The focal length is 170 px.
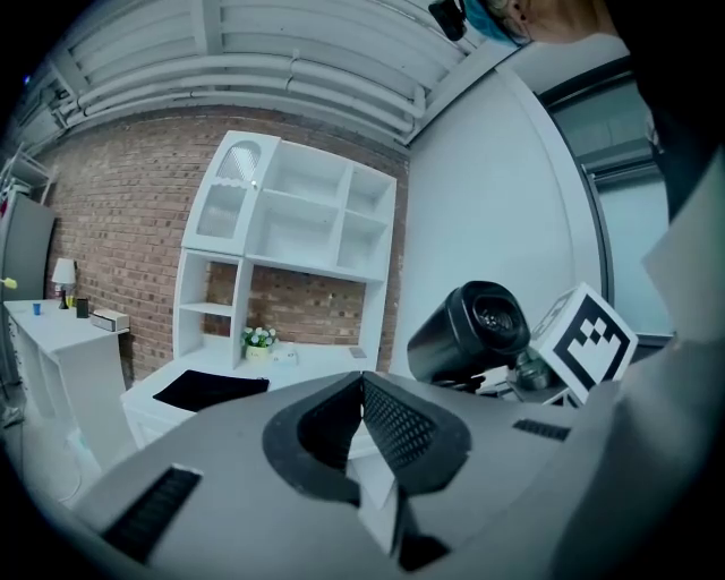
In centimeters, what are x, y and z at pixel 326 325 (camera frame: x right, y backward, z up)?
(-23.3, -108.6, -25.3)

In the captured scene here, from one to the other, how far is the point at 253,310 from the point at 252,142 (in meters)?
0.924

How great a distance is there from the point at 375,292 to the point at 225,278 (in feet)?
2.941

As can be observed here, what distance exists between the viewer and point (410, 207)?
135.0 cm

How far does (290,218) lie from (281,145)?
0.414 metres

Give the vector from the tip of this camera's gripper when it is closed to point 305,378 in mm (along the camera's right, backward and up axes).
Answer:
(-264, -582, -360)

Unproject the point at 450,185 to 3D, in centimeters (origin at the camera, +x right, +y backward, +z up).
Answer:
(59.7, -99.0, 69.4)

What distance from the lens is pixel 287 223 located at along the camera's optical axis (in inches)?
36.84

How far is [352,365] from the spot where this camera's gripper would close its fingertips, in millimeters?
883

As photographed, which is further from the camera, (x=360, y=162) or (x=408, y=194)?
(x=408, y=194)

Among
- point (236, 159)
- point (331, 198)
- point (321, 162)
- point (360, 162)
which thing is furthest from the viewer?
point (360, 162)

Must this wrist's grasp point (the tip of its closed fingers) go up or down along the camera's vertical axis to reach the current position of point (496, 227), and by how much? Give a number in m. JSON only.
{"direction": "up", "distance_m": 0.358}

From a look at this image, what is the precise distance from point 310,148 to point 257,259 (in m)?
0.651

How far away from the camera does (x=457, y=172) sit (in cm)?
93.8

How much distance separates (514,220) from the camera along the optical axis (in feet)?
2.054

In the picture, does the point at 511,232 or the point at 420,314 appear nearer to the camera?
the point at 511,232

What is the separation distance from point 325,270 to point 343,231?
383 mm

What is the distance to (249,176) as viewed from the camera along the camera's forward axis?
2.088 feet

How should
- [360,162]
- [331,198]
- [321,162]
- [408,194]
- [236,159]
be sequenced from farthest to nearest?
[408,194] > [360,162] > [331,198] > [321,162] > [236,159]

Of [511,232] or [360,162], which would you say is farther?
[360,162]

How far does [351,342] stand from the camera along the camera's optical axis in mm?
1150

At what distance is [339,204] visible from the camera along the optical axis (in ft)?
2.724

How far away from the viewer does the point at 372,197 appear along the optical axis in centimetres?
113.2

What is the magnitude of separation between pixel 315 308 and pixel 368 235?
58.7 cm

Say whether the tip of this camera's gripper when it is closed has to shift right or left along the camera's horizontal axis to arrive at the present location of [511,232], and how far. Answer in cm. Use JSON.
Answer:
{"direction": "right", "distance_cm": 70.2}

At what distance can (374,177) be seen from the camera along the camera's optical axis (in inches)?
36.68

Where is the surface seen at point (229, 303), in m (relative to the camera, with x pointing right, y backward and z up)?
(-0.781, -0.855, -0.095)
